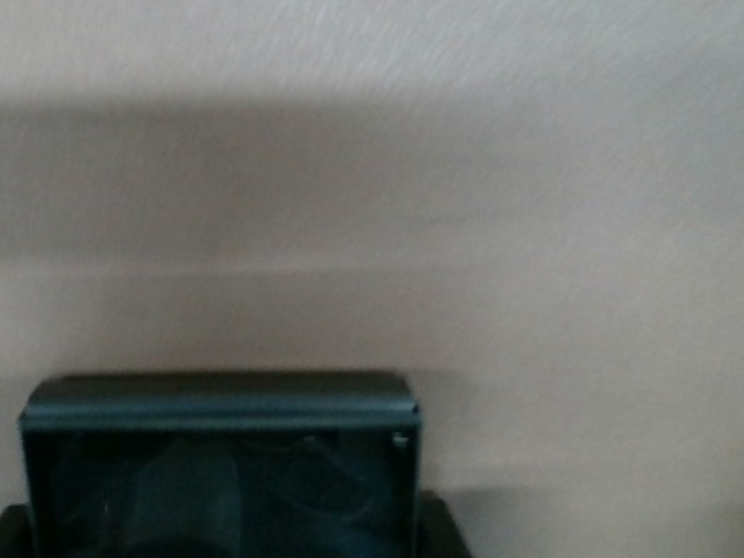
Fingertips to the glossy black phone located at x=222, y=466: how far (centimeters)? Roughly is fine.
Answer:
Around 5 centimeters
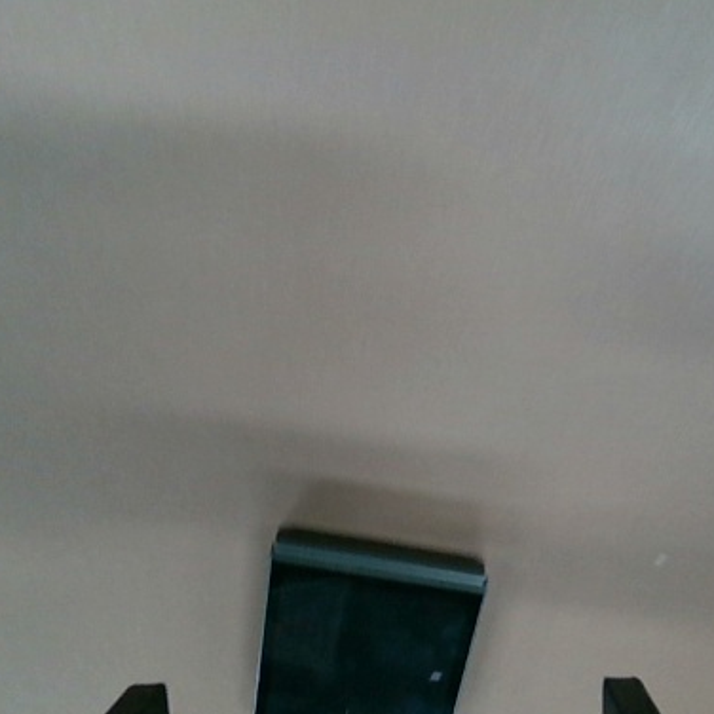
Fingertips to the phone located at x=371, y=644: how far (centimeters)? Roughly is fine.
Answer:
Around 8 centimeters
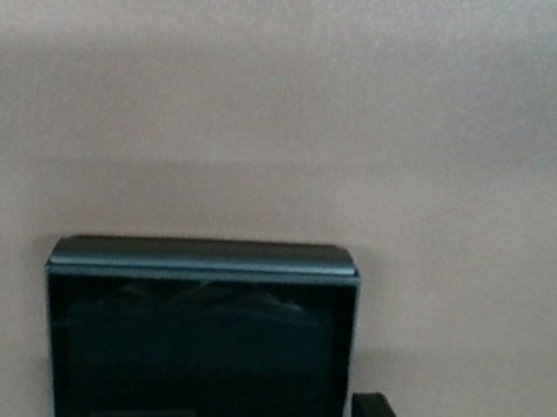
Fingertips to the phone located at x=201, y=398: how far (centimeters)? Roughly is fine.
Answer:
Around 2 centimeters
